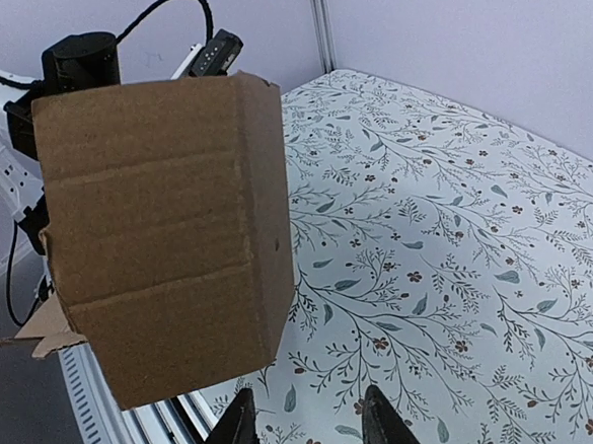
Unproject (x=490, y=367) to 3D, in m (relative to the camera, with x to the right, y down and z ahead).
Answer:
(0.200, 0.151, 0.298)

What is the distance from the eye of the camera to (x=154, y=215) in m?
0.08

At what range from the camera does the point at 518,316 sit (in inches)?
12.87

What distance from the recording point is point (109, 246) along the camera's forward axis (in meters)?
0.07

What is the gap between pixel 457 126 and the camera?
0.60 m

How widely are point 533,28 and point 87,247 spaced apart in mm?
680

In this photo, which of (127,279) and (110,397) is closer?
(127,279)

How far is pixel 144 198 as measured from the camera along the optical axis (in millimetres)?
74

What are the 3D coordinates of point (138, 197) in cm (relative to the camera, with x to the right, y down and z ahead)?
(-3.6, -0.6, 7.3)

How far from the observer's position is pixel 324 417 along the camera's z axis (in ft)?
0.99

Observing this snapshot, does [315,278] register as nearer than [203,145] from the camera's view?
No

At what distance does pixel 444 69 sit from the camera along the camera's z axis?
0.65 m

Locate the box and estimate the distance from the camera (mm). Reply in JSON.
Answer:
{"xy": [165, 237], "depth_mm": 78}

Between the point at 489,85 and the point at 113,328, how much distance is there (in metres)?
0.73

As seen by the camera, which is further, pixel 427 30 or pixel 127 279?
pixel 427 30

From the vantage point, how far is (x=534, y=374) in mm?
276

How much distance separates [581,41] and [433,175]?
0.36 m

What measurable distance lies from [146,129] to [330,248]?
397 mm
